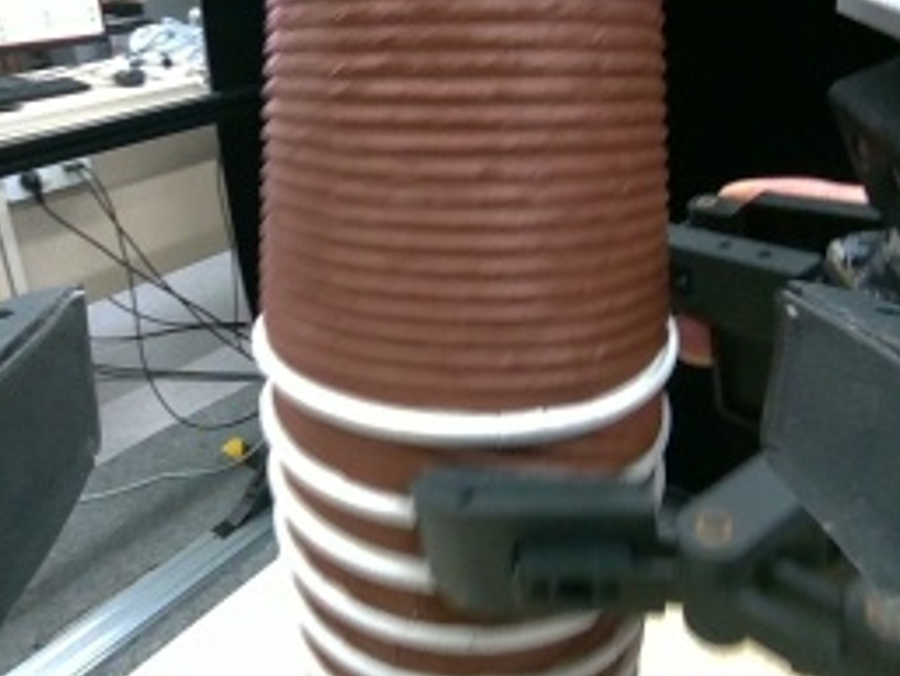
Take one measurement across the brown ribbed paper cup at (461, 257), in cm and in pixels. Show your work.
Physical size ≈ 7.2 cm
Edge pixels: (264, 257), (663, 257)
Size in the image = 663 − 264 = 399 px
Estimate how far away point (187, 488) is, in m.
1.55
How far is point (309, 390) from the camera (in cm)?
13.8
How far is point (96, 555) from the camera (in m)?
1.39
